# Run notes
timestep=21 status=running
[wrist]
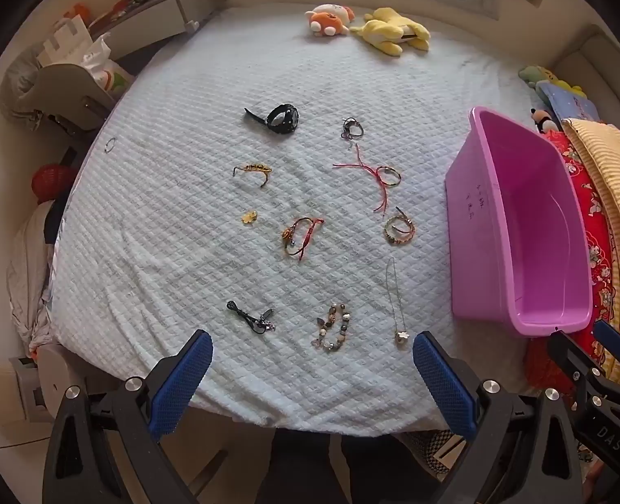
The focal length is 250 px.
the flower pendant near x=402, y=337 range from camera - 14.6 in
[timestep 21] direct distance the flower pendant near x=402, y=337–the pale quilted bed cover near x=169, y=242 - 18.0 in
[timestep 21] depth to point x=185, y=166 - 18.8 in
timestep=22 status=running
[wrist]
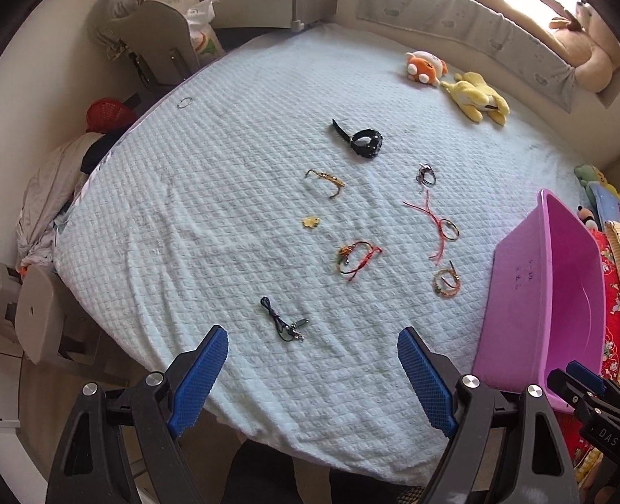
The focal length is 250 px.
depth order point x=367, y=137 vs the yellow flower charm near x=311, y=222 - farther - point x=367, y=137
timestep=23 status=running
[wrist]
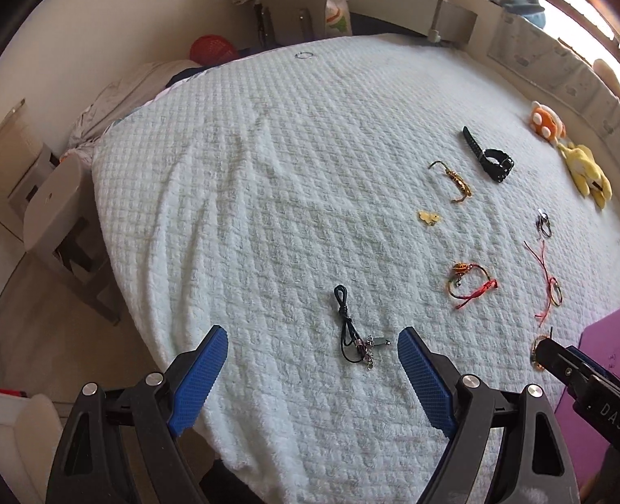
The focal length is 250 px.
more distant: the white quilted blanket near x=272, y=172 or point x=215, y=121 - point x=215, y=121
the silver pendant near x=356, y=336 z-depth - 9.0 in
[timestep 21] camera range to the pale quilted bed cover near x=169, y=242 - 17.1 in
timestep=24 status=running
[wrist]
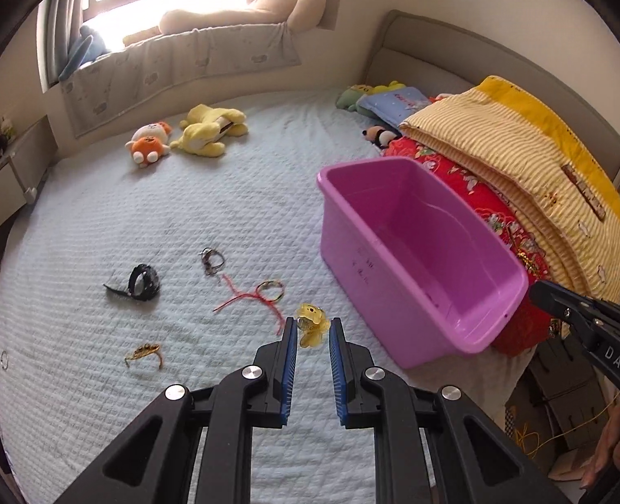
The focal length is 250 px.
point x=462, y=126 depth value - 17.0 in
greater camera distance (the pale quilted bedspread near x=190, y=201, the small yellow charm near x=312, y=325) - the pale quilted bedspread
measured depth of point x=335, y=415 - 12.8 in
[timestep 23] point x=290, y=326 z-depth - 9.3 in
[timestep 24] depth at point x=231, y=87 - 38.5 in
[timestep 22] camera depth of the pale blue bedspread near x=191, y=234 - 16.4 in
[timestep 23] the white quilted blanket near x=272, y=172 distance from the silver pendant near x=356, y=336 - 8.9 in
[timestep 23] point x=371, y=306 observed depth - 9.7 in
